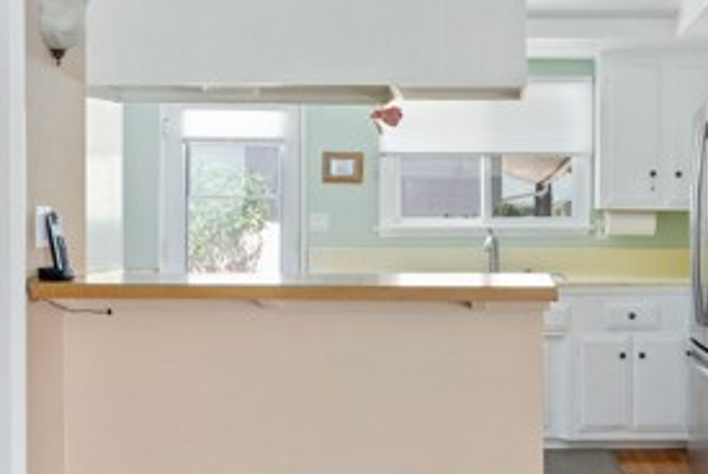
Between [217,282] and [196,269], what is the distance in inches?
119

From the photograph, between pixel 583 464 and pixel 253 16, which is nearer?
pixel 253 16

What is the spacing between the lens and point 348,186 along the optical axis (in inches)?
220

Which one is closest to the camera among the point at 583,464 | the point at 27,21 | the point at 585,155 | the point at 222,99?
the point at 27,21

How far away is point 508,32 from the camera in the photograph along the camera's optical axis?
289cm

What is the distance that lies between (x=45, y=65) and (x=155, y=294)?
0.66 meters

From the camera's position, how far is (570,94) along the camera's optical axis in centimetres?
550

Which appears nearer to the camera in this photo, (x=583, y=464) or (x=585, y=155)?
(x=583, y=464)

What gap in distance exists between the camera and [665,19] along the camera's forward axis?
4.98 meters

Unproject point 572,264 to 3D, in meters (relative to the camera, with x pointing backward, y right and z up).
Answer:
(-5.47, 1.27, -0.16)

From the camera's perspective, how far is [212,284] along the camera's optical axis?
266 cm

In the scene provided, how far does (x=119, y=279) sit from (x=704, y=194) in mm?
2390

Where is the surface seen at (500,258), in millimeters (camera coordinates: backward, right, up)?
(-5531, 857, -128)

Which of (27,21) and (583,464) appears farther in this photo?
(583,464)

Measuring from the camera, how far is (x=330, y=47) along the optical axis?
9.74 feet

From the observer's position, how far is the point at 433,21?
292 centimetres

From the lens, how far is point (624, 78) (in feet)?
17.1

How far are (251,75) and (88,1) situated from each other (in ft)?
1.67

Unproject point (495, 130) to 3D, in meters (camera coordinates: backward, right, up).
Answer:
(-5.50, 0.82, 0.62)

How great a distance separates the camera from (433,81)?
2.92 m

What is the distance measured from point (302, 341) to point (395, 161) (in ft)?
9.63

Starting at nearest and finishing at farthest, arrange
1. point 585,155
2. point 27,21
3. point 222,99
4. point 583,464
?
point 27,21, point 222,99, point 583,464, point 585,155

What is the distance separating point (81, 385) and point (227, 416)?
0.41 meters
